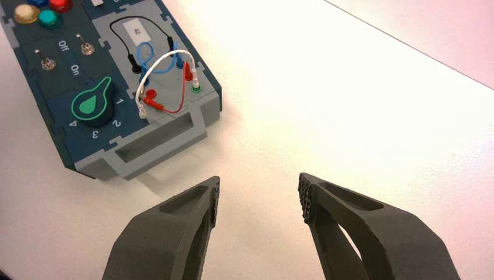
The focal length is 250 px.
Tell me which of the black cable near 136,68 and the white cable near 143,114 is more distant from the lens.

black cable

